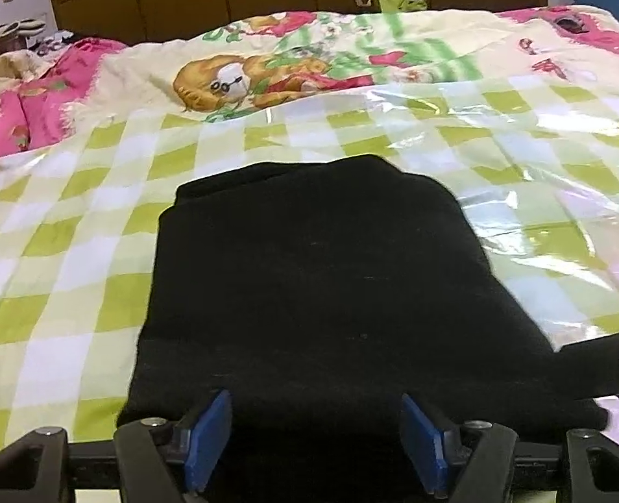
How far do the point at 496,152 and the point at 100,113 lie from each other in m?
0.549

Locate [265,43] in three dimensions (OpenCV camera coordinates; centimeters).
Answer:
(-9.6, -45.3, 98.3)

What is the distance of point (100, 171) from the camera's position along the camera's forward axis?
520mm

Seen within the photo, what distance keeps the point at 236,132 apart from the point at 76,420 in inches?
14.09

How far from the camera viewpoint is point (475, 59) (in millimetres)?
725

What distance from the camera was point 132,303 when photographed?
0.325 m

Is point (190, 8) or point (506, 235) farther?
point (190, 8)

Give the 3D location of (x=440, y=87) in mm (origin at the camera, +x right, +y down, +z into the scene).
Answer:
(185, -235, 642)

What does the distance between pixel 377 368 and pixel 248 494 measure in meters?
0.081

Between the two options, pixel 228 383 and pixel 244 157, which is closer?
pixel 228 383

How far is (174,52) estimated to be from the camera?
0.954 m

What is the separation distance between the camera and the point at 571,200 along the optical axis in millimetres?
382

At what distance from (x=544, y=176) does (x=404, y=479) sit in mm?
351

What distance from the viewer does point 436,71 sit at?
26.73 inches

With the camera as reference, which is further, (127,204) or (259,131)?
(259,131)

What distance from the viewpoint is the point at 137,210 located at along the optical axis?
0.433 meters

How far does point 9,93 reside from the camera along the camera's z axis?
31.70 inches

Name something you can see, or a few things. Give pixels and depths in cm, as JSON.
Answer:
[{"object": "green-and-white checked plastic sheet", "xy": [18, 304], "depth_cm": 33.8}, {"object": "cartoon quilt", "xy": [284, 70], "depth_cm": 74.0}]
